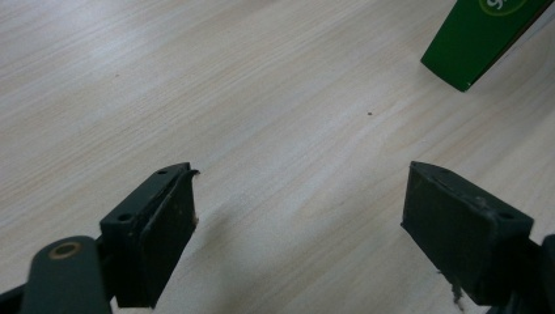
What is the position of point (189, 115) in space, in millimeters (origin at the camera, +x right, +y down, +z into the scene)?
(-43, -20, 139)

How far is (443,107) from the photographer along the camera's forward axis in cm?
13.8

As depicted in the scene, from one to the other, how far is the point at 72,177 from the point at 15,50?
96mm

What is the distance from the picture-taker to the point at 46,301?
1.79 inches

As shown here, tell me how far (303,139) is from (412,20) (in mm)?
104

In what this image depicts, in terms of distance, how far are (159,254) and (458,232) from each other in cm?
7.6

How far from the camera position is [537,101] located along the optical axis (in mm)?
138

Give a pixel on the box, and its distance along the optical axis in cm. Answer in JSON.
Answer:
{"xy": [481, 35], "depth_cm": 12.1}

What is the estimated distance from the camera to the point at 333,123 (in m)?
0.136

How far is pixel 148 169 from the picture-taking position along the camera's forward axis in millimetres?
127

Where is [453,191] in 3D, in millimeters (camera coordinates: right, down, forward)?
(47, 9, 74)

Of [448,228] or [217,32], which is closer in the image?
[448,228]

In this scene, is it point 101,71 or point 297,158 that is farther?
point 101,71

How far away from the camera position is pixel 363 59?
0.153 m

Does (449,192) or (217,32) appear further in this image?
(217,32)

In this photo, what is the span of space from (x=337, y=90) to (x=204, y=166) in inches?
2.97

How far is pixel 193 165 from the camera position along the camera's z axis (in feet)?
0.418

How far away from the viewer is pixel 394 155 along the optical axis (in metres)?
0.128
